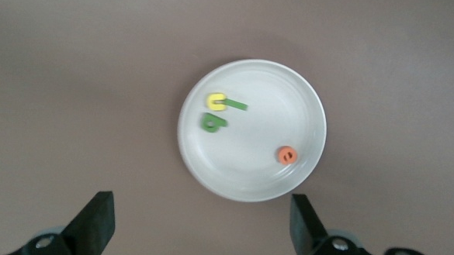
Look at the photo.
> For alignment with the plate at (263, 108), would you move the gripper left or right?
right
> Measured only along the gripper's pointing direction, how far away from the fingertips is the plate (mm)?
approx. 256 millimetres
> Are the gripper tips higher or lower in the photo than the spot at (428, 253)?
higher
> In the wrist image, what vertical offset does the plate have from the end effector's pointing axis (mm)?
up by 5 millimetres
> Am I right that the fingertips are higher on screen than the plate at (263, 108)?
no
